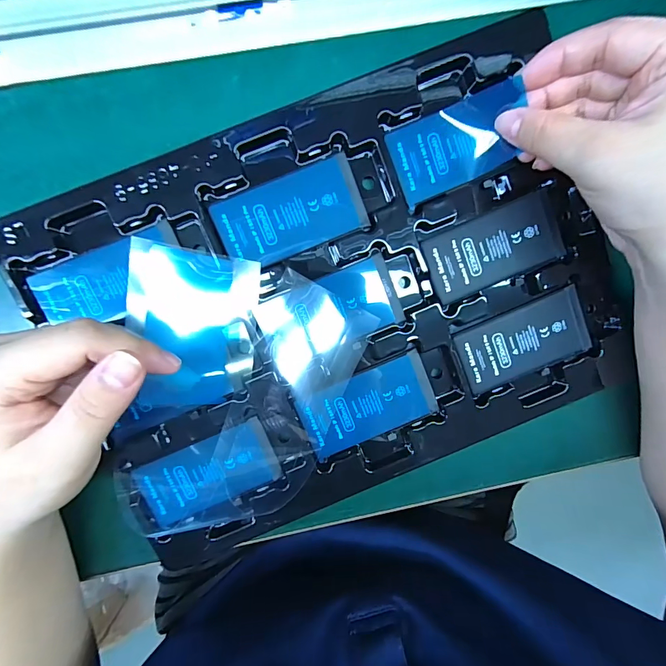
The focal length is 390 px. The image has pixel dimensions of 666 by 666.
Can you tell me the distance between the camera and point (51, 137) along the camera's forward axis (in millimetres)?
225

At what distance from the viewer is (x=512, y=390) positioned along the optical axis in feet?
0.806

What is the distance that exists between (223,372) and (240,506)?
88mm

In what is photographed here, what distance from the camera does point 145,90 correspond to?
9.11 inches

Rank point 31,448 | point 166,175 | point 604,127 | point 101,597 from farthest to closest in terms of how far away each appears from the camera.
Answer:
1. point 101,597
2. point 166,175
3. point 604,127
4. point 31,448

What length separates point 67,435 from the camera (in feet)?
0.501

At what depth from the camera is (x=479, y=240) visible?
0.795ft

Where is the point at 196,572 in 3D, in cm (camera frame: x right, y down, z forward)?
(-12.7, 22.6, 34.8)

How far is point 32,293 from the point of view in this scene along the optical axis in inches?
8.69

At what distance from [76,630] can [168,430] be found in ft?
0.469

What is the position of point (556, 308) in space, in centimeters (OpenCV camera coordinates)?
(14.5, -1.4, 24.9)

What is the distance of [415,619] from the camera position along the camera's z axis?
0.195m

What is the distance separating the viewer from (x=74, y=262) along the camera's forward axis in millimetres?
227

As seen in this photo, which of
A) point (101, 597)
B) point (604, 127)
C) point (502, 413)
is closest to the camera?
point (604, 127)

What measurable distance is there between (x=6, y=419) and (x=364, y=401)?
0.176m

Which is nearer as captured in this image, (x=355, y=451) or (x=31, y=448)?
(x=31, y=448)

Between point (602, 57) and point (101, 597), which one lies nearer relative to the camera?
point (602, 57)

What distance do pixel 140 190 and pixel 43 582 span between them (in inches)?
8.74

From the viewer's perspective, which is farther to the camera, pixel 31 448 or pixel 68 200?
pixel 68 200

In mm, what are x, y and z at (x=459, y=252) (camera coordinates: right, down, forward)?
(79, -48, 242)

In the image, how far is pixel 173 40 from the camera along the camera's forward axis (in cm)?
23.5

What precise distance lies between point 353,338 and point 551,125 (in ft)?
0.488

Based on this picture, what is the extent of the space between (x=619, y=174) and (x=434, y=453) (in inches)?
6.95
